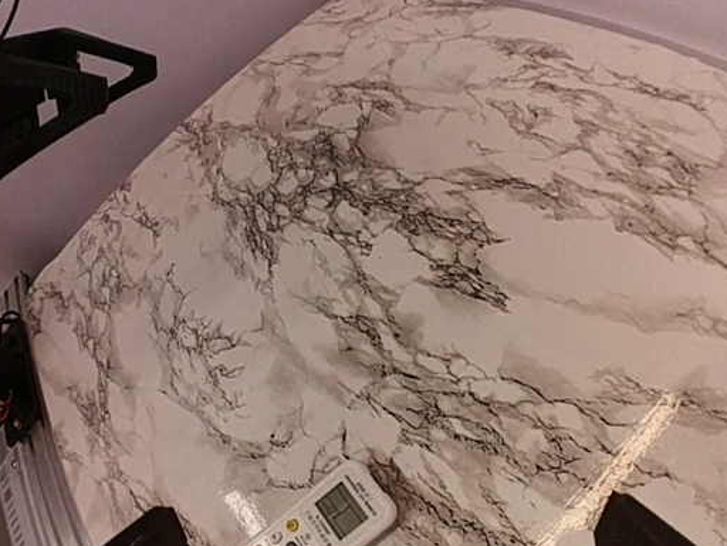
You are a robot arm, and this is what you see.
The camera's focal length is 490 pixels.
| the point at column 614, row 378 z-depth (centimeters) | 26 |
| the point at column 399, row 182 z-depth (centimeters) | 42 |
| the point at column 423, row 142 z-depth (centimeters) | 43 |
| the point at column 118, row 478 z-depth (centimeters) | 37 |
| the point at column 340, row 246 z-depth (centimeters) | 40 |
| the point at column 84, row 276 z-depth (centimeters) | 56 |
